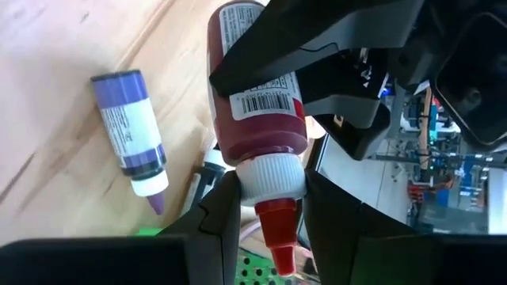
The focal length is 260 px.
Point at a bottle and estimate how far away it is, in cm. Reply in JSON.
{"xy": [123, 103], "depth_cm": 17.8}
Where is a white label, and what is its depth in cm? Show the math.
Pixel: (129, 119)
Opposite edges: (125, 105), (140, 153)
Span in pixels = √((140 - 125)² + (153 - 105)²) = 50 px
Real span ≈ 3.6 cm
Distance = focal length × real span / span in pixels = 260 × 3.6 / 50 = 18.7 cm
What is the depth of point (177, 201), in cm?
25.7
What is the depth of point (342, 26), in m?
0.09
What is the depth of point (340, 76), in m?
0.14
